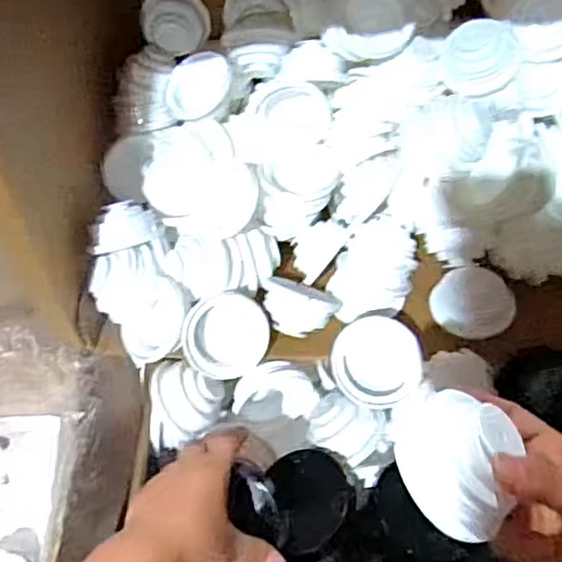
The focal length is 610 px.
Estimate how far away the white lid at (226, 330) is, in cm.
61.5
